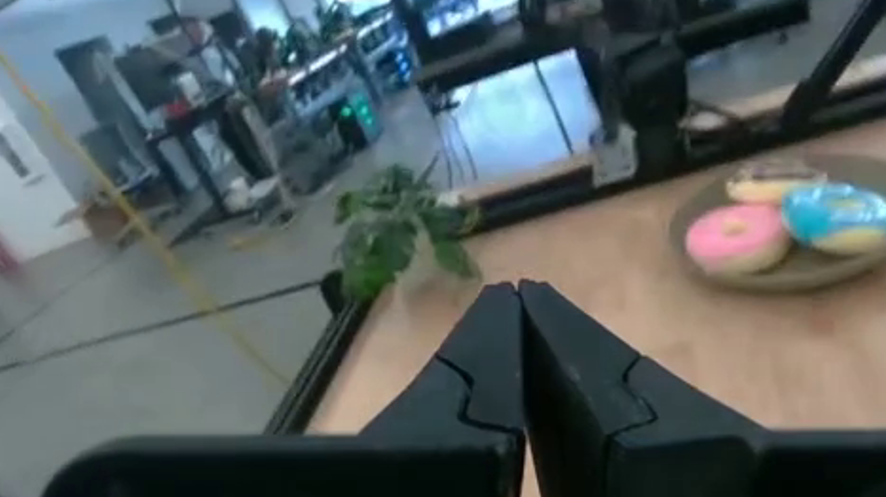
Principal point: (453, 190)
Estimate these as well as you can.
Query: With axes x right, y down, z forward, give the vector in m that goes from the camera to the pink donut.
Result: (0.236, 0.043, 0.507)
